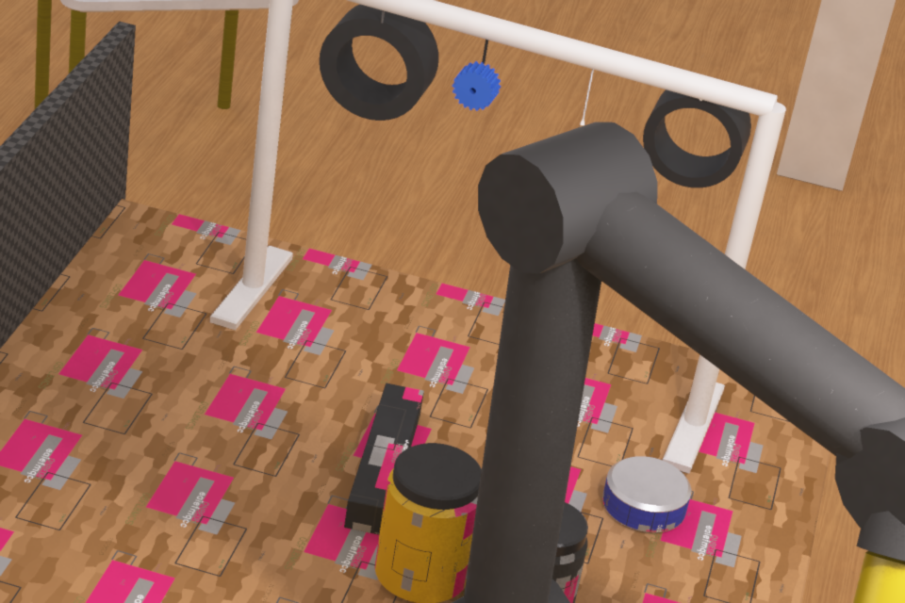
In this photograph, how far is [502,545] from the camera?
169.7 centimetres

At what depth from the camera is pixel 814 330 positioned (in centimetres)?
152.8

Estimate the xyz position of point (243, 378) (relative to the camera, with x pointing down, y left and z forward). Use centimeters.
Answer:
(8.0, 21.8, 221.6)

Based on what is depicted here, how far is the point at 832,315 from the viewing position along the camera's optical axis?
161.51 inches

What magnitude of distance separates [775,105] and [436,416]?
0.480 metres

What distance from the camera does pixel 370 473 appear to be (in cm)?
205.9

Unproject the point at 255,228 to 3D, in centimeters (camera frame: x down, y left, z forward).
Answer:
(-7.9, 21.3, 229.1)

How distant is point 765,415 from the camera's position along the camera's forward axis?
228.9 cm

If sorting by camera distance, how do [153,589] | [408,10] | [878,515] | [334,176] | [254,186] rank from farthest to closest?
1. [334,176]
2. [254,186]
3. [408,10]
4. [153,589]
5. [878,515]

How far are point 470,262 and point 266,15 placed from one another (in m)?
1.040

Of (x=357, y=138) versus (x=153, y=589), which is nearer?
(x=153, y=589)

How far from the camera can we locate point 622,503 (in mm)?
2084

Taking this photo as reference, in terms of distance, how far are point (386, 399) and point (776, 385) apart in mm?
708

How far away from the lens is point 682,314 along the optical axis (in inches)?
60.10

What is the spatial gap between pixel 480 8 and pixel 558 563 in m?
3.251

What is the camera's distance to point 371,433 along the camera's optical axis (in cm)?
211.1

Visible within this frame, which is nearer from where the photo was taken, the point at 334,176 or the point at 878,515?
the point at 878,515

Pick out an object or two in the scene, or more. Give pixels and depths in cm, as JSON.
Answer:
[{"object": "gear", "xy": [476, 86], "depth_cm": 210.1}]
